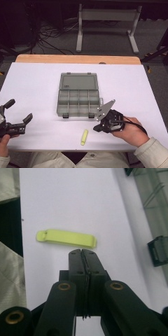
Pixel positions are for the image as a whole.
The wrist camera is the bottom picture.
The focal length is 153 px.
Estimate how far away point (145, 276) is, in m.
0.164
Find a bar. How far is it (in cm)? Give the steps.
Location: (66, 238)
Edge pixels: (37, 234), (96, 241)
Span in the image = √((96 − 37)² + (241 − 234)²) = 59 px
True span ≈ 6.9 cm
Distance = focal length × true span ÷ span in the image = 153 × 6.9 ÷ 59 = 17.9 cm
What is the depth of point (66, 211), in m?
0.188
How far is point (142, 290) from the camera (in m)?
0.160
